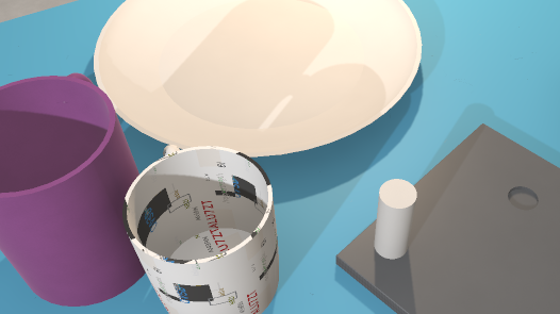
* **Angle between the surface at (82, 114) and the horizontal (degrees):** 90°
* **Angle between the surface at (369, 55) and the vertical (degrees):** 71°
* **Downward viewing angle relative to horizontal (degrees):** 48°
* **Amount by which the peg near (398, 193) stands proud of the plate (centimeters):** 5.3 centimeters
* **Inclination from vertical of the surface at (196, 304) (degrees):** 1°
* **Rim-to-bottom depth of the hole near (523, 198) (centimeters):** 0.3 centimeters
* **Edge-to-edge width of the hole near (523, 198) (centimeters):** 2.1 centimeters
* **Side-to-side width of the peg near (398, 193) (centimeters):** 2.2 centimeters
